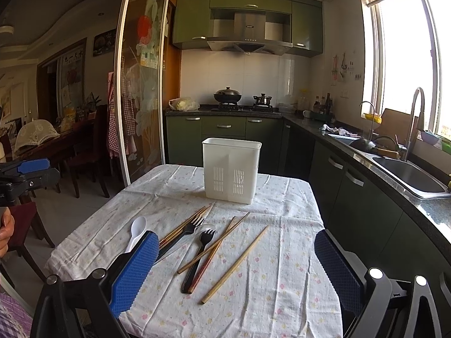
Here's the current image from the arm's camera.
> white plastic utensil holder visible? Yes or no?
yes
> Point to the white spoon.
<137, 230>
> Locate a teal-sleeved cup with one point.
teal-sleeved cup not visible
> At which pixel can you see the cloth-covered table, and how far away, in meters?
<267, 317>, 0.228 meters
